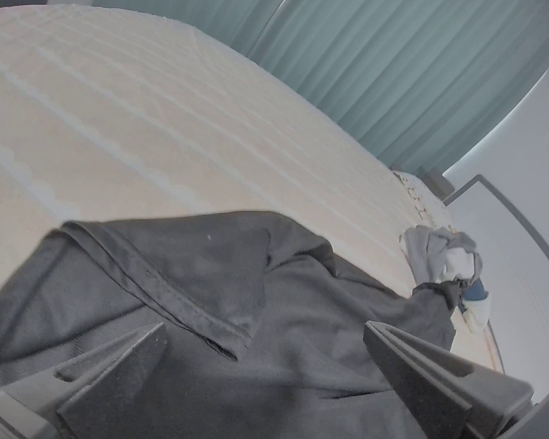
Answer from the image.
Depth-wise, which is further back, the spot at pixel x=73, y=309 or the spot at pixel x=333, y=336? The spot at pixel x=333, y=336.
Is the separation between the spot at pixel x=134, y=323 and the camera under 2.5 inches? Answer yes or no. No.
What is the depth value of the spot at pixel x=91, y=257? Approx. 4.0 inches.
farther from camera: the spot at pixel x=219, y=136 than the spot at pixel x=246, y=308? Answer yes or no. Yes.
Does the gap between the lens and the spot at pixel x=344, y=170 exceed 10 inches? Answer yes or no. Yes.
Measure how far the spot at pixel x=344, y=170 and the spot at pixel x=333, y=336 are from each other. Approx. 18.4 inches.
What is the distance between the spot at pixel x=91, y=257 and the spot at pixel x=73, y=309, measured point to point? Approx. 1.3 inches.
